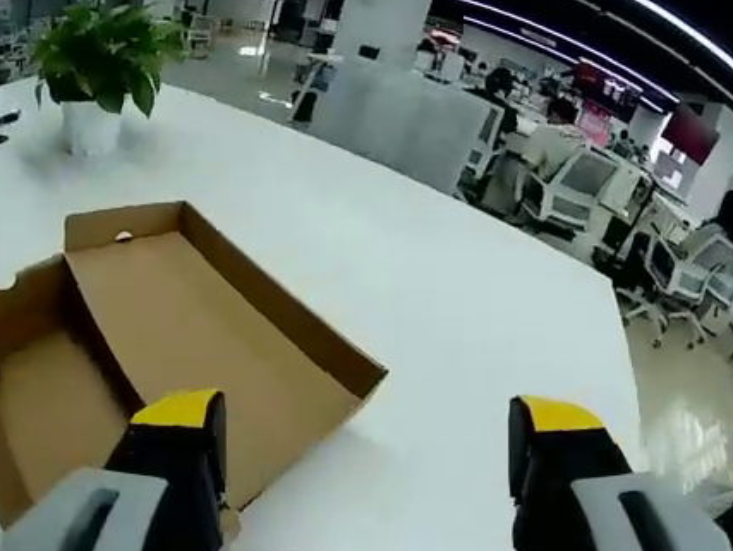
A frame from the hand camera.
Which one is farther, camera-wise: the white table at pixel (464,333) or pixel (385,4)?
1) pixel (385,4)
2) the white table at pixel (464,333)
1) pixel (385,4)
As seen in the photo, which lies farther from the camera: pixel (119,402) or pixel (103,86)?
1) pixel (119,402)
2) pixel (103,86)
2) pixel (103,86)
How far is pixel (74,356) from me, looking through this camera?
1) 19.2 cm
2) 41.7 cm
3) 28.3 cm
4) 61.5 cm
3) 28.3 cm
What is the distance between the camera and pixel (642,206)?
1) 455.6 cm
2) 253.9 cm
2) 253.9 cm
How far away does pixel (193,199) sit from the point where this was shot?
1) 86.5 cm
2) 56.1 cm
2) 56.1 cm
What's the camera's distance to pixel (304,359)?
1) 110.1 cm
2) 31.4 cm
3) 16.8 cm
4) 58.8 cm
2) 31.4 cm
